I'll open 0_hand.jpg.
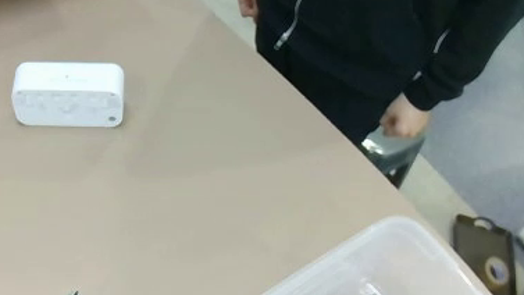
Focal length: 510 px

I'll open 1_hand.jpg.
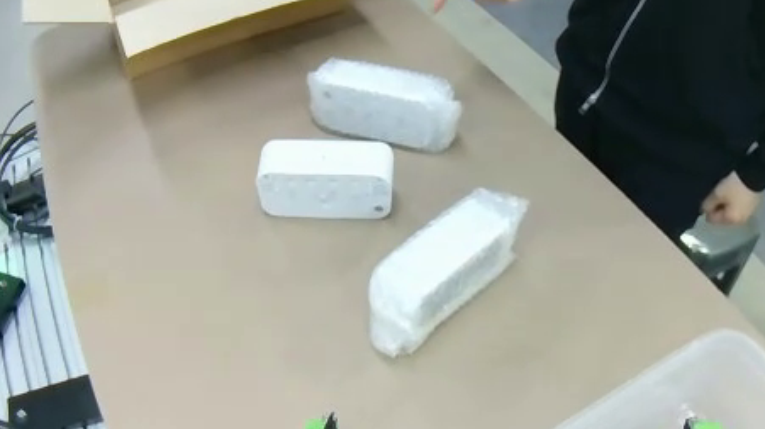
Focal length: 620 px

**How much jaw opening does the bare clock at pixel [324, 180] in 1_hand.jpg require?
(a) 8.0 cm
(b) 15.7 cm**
a

